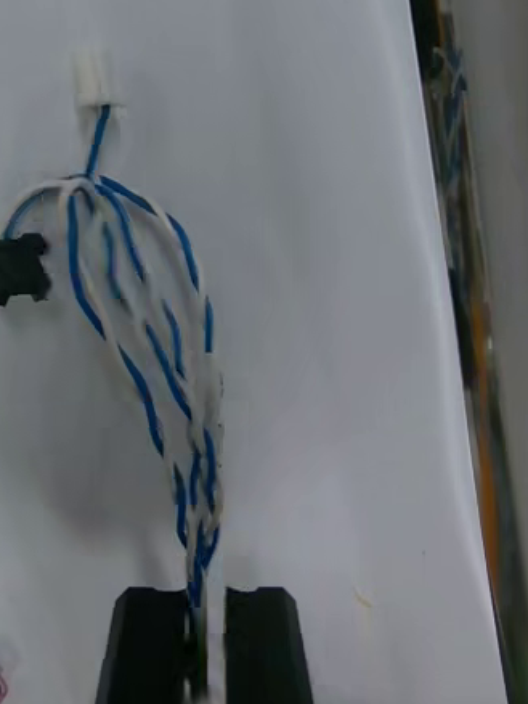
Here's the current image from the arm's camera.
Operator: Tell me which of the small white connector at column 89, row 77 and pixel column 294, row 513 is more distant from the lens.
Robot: Pixel column 294, row 513.
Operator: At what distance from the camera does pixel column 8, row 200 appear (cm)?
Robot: Around 9.3cm.
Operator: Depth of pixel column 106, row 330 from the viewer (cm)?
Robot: Around 10.4cm.
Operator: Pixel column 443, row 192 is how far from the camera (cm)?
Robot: Around 10.5cm.
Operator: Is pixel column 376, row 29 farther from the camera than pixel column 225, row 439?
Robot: No.
